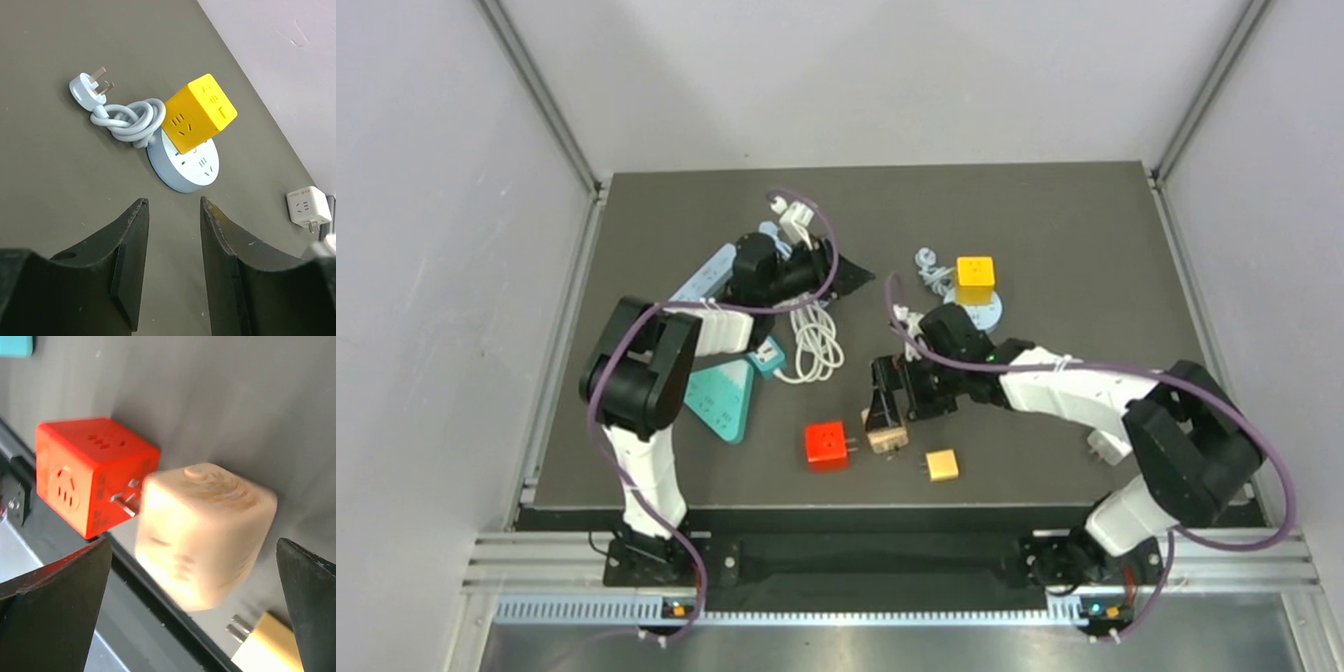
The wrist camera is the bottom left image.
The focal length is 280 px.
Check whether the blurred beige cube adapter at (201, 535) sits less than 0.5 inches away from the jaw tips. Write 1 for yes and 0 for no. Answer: 0
